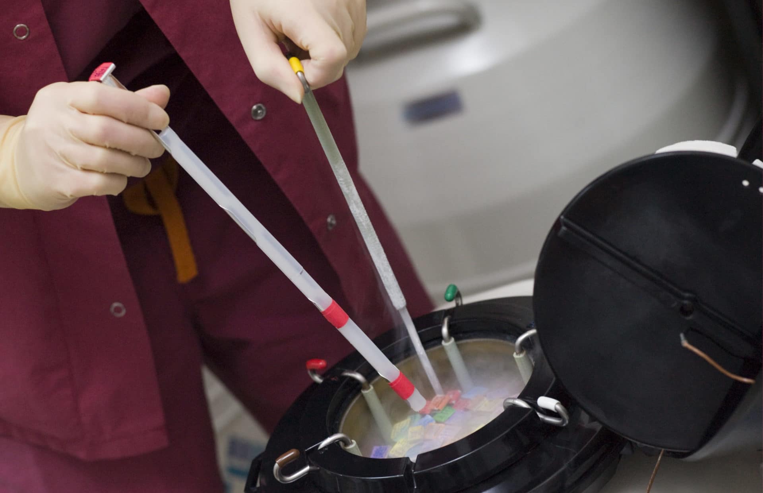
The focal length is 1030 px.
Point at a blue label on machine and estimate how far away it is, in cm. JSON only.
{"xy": [432, 107], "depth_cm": 160.6}
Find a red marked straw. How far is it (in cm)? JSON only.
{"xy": [276, 252], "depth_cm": 82.9}
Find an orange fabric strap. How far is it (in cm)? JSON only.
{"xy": [169, 212], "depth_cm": 109.3}
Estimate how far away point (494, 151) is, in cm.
160.0
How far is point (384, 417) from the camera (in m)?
0.910
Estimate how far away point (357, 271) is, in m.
1.058
